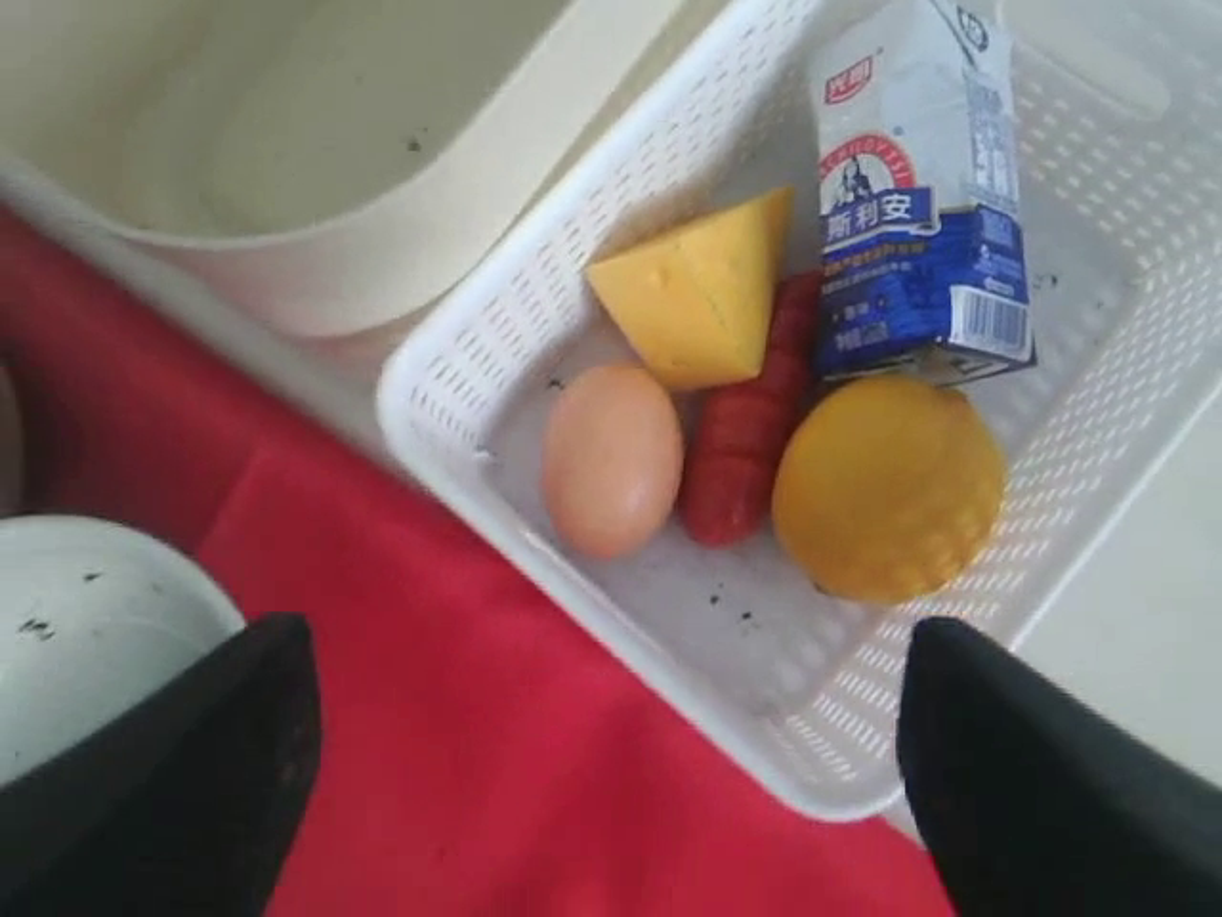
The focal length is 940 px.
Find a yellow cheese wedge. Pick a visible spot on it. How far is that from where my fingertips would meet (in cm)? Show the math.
Where the fingertips would meet: pixel (619, 685), depth ≈ 12.0 cm
Yellow cheese wedge: pixel (684, 295), depth ≈ 25.8 cm
Ahead = object depth - fingertip depth = 25.8 - 12.0 = 13.8 cm
Right of the fingertips ≈ 2.0 cm
Down from the fingertips ≈ -6.8 cm
Distance = √(ahead² + right² + down²) = √(13.8² + 2.0² + (-6.8)²) = 15.5 cm
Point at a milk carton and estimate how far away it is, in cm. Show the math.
Location: (913, 100)
Edge pixels: (822, 194), (1016, 190)
Size in the image = √((1016 - 822)² + (194 - 190)²) = 194 px
Physical size ≈ 5.1 cm
Distance from the camera = focal length · physical size / size in the image = 940 · 5.1 / 194 = 24.7 cm
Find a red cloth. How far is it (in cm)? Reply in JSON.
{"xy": [506, 774], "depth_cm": 27.6}
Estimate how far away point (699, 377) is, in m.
0.276
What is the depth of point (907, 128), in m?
0.251
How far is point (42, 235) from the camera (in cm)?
31.5
